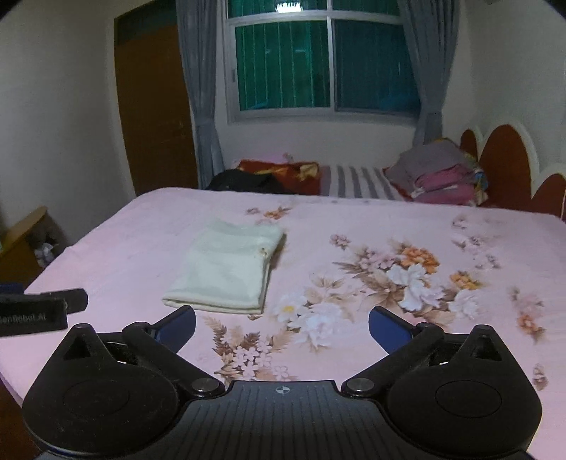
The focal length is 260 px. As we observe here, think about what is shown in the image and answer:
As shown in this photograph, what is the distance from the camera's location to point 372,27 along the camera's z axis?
4.913 feet

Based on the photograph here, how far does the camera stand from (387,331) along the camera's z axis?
0.106 meters

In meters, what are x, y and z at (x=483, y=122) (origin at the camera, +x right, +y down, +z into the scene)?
(1.547, -0.923, 1.404)

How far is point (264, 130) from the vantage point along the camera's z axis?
6.783 feet

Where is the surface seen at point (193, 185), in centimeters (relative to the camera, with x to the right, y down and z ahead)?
(-81.9, -54.6, 233.6)

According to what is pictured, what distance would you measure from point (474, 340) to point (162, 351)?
0.101 metres

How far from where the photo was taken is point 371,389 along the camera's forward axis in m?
0.055

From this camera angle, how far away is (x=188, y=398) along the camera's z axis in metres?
0.054

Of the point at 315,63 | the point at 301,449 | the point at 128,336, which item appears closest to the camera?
the point at 301,449

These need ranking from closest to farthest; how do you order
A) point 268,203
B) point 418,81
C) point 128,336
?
point 128,336 → point 268,203 → point 418,81

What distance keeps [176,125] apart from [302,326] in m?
2.305

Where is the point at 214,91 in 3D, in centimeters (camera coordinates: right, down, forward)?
(-55.3, -127.2, 190.1)

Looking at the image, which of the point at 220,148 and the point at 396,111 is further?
the point at 220,148

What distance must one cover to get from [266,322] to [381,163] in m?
2.022

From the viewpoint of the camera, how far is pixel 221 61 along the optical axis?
71.03 inches

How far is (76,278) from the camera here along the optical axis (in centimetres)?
46.0

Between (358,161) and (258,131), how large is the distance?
882 millimetres

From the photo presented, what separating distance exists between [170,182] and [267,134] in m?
1.063

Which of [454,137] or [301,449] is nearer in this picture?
[301,449]

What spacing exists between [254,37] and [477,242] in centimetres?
219.8

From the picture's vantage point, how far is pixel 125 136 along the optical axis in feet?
7.238

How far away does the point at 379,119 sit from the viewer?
1.883 metres

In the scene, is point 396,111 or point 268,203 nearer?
point 268,203
